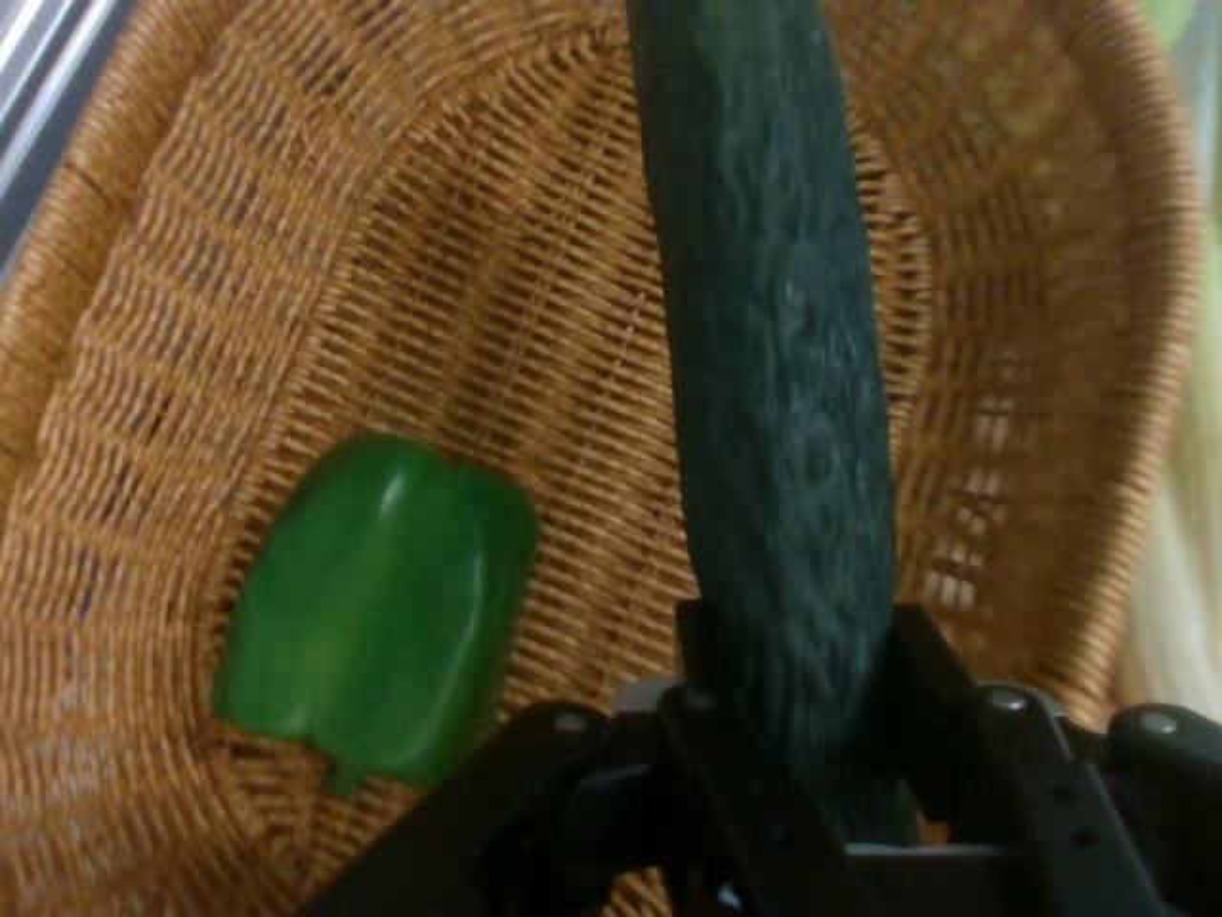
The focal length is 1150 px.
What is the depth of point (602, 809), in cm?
12.9
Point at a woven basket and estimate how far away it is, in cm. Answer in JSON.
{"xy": [170, 383], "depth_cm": 32.5}
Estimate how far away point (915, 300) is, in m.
0.326
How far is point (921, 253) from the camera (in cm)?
32.8
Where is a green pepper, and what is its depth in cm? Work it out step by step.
Pixel: (377, 608)
Opposite edges: (246, 580), (508, 655)
Apparent size = sqrt((508 - 246)^2 + (655 - 580)^2) = 273 px
Actual size: about 6.6 cm
Depth = focal length * actual size / apparent size = 1150 * 6.6 / 273 = 27.8 cm
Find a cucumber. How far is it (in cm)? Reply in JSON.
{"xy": [774, 404], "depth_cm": 15.2}
